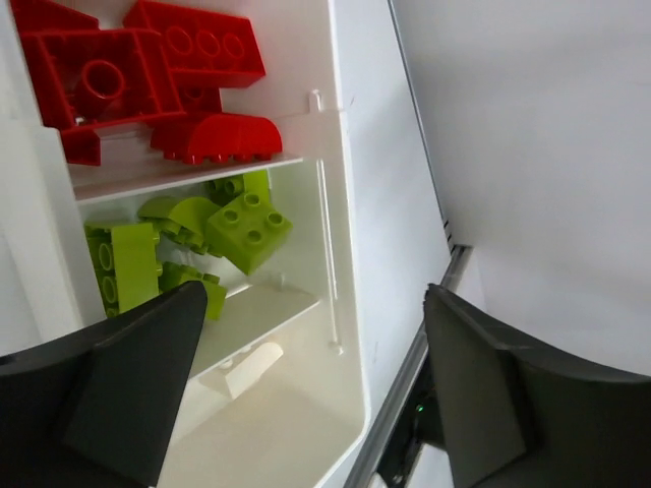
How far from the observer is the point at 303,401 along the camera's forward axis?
274 mm

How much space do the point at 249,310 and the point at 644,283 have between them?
58.9 cm

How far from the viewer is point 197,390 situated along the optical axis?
258 mm

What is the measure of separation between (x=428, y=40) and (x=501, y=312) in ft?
1.666

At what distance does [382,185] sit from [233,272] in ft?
0.725

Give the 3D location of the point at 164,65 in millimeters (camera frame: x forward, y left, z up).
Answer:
(161, 66, 74)

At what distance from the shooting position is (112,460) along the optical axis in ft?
0.291

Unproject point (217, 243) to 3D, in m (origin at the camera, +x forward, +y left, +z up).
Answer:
(0.205, 0.055, 0.002)

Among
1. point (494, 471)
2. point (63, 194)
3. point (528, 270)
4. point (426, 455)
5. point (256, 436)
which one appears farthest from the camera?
point (528, 270)

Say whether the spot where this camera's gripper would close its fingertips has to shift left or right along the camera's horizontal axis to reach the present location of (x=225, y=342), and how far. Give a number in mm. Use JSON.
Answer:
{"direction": "left", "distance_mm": 45}

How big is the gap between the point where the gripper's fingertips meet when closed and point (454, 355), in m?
0.058

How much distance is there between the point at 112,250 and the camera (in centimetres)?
17.7

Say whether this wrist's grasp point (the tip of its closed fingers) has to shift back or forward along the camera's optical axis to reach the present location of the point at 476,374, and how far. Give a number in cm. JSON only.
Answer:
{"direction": "back", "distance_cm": 5.5}

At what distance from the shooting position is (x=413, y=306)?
52.4cm

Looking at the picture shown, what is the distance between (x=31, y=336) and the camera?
0.606ft

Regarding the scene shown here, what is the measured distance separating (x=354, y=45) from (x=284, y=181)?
0.200 metres

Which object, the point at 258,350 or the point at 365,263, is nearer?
the point at 258,350

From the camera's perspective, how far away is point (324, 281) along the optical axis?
243 mm

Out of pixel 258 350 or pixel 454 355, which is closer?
pixel 454 355

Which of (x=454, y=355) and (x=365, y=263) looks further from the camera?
(x=365, y=263)

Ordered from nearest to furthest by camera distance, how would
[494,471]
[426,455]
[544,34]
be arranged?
[494,471] → [544,34] → [426,455]

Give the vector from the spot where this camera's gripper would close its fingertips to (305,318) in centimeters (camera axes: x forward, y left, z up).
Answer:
(11.4, 0.7, -3.0)

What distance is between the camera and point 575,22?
0.394 meters

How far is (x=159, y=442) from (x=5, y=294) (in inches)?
4.70

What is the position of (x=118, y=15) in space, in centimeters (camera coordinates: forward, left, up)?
(18.9, 9.9, 11.1)

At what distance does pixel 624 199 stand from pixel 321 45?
1.555 ft

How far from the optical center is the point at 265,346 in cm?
25.7
